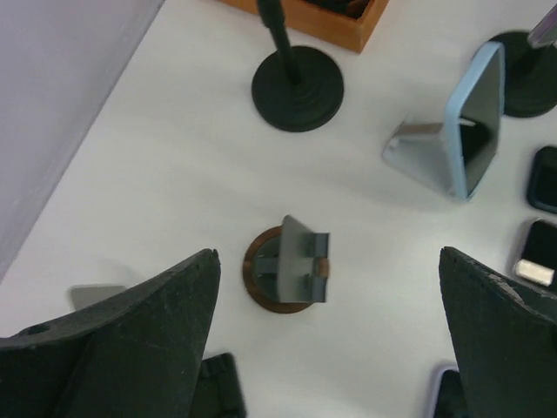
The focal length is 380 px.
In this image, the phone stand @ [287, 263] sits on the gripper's left.
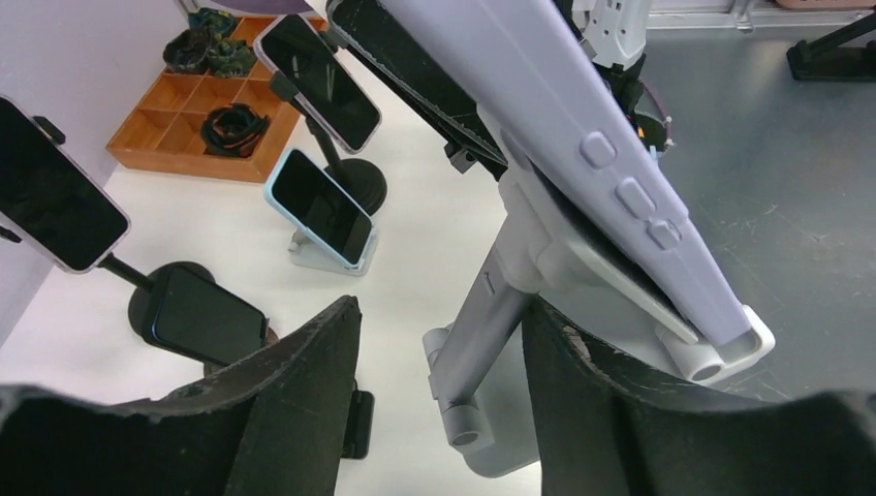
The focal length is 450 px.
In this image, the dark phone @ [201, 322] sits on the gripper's left.
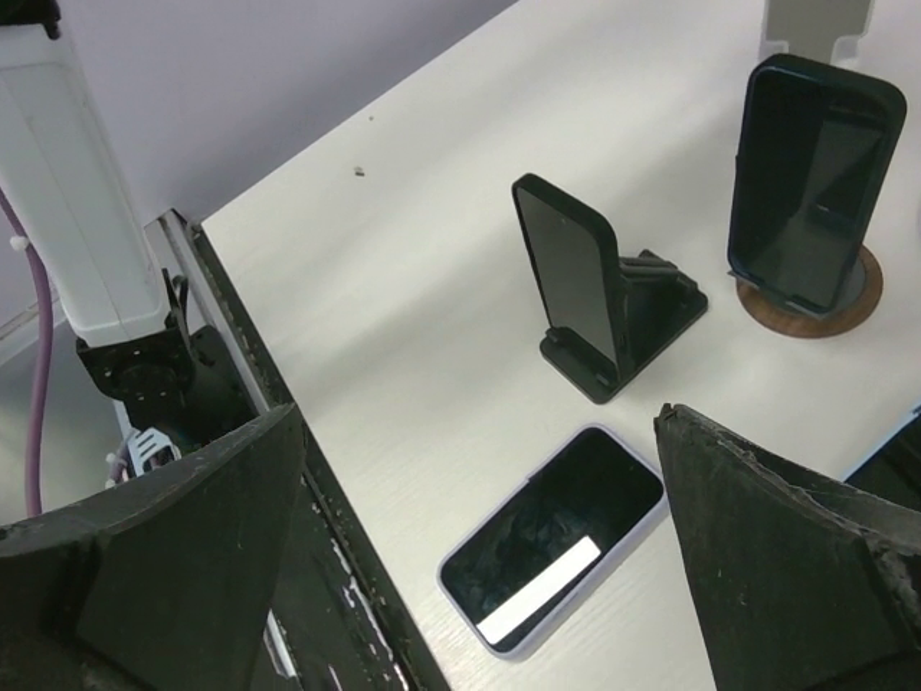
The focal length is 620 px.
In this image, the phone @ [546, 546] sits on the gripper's right.
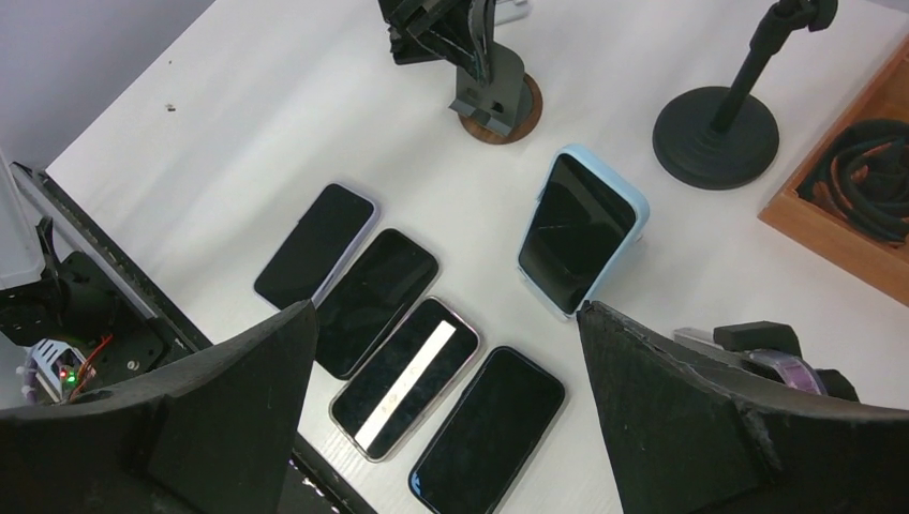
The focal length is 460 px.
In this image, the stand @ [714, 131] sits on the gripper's right.
